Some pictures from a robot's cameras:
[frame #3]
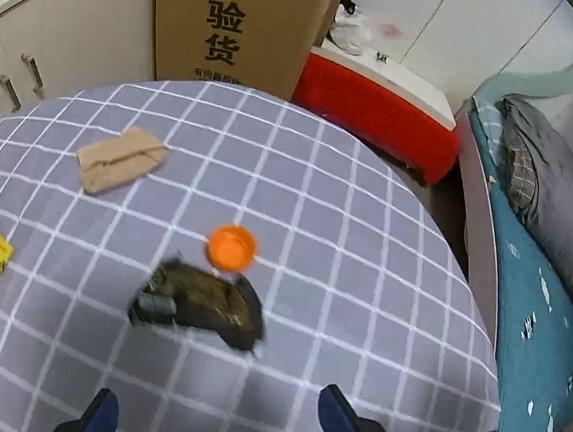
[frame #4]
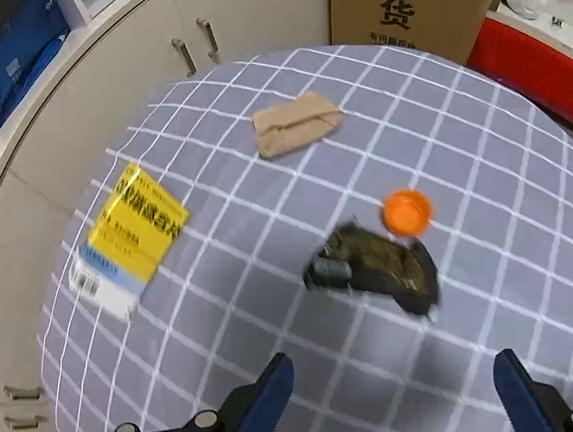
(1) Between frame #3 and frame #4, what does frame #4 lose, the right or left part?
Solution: Right
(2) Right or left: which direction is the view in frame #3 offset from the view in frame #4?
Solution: Right
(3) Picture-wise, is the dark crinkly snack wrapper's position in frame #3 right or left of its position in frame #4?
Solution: Left
